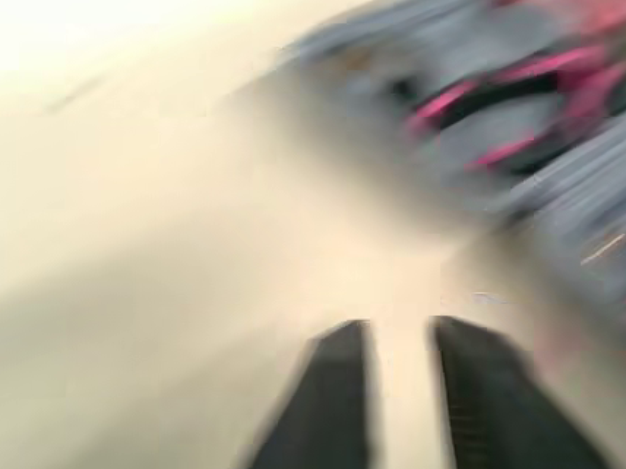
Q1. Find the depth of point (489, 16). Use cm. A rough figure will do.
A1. roughly 28 cm

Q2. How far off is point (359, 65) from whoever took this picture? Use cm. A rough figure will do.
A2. roughly 25 cm

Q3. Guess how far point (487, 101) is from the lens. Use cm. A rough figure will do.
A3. roughly 22 cm

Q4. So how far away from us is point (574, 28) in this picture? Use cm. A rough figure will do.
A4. roughly 26 cm

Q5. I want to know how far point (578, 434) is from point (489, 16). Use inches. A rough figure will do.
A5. roughly 10 in

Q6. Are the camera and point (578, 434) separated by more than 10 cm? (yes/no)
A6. no

